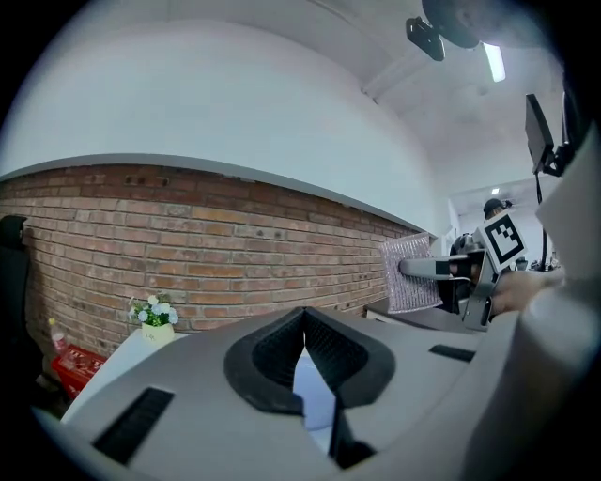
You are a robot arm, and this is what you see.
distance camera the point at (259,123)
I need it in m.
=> Estimated at 0.493 metres.
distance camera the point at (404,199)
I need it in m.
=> Estimated at 1.053 metres.
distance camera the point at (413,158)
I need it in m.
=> Estimated at 1.373 metres.
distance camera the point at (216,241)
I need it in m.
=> Estimated at 0.528 metres.
